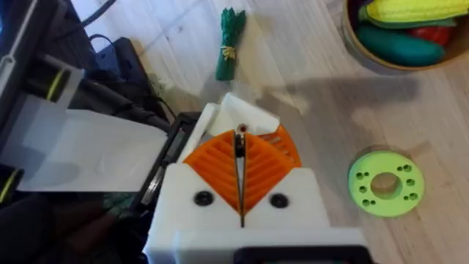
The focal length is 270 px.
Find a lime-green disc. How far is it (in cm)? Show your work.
Location: (378, 162)
Endpoints: (386, 151), (386, 216)
Apparent span = 216 - 151 = 65 px
Actual span ≈ 8.9 cm
Distance from the camera = focal length * actual span / apparent span = 270 * 8.9 / 65 = 37.0 cm
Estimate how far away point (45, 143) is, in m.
0.157
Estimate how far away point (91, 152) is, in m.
0.182
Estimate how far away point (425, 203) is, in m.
0.359
